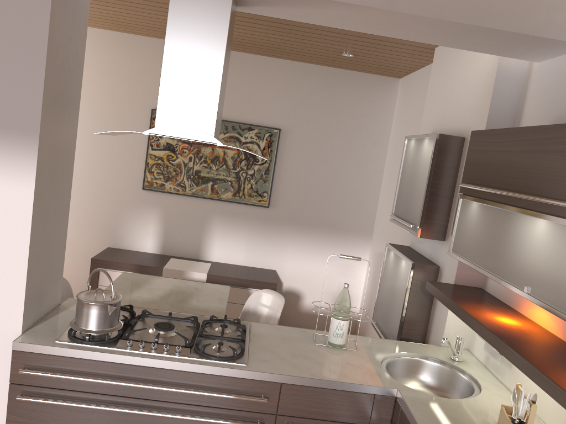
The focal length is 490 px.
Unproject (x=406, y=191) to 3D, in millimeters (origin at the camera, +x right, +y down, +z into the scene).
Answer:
(795, -133, 3153)

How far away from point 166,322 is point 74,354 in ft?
1.47

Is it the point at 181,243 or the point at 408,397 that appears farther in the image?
the point at 181,243

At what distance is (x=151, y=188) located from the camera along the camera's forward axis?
489 centimetres

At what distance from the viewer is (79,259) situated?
496 cm

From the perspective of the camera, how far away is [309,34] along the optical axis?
365 centimetres

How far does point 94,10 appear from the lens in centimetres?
395

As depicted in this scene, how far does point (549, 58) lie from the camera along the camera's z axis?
89.8 inches

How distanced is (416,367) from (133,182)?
11.2ft

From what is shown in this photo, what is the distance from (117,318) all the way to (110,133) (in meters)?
0.80

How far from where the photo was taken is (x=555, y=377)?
4.97 feet

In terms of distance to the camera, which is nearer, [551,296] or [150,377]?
[551,296]

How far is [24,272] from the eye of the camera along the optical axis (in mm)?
2009

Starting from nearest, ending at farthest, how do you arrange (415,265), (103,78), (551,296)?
(551,296) → (415,265) → (103,78)

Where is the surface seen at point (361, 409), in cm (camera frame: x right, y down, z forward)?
(33, 84, 207)

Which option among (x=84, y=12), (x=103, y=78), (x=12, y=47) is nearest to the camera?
(x=12, y=47)

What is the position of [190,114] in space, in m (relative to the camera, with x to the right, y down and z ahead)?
(-0.38, -0.41, 2.03)

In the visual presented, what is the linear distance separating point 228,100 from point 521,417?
3782mm

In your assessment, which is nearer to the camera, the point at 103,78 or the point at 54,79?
the point at 54,79

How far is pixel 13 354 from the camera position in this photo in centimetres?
197

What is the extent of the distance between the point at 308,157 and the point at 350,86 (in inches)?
31.8

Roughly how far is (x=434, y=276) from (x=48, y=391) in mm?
2056

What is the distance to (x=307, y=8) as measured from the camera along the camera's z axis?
6.84ft
